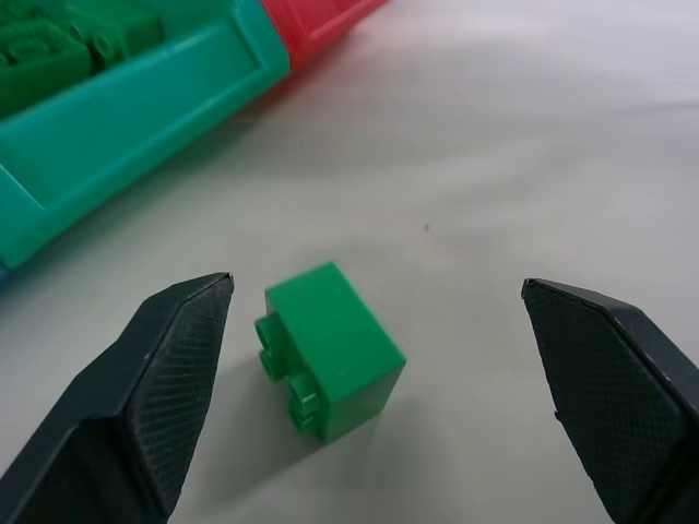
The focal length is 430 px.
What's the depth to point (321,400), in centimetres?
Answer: 9.9
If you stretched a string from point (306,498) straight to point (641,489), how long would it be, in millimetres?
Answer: 73
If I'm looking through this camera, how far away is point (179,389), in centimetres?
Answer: 6.9
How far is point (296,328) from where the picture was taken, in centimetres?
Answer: 10.5
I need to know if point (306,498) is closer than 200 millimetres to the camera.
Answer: Yes
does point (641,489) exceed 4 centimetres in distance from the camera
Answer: Yes
